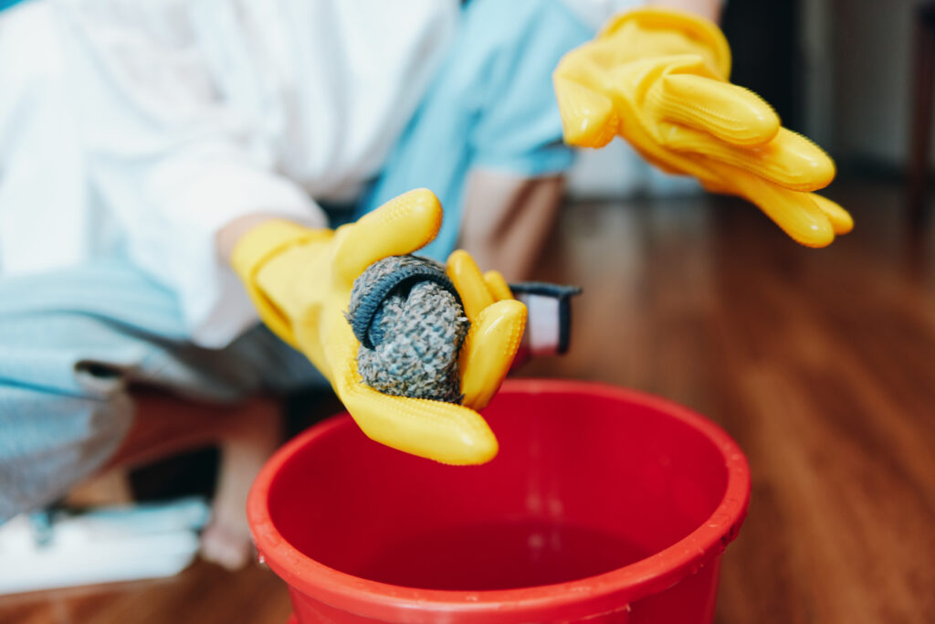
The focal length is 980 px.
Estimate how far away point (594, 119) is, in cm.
68.1
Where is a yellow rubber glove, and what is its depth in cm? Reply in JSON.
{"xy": [696, 118], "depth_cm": 70.4}
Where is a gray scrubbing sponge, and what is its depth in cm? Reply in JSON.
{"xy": [409, 328], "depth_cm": 60.8}
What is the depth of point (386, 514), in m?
0.916
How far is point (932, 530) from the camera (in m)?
1.013
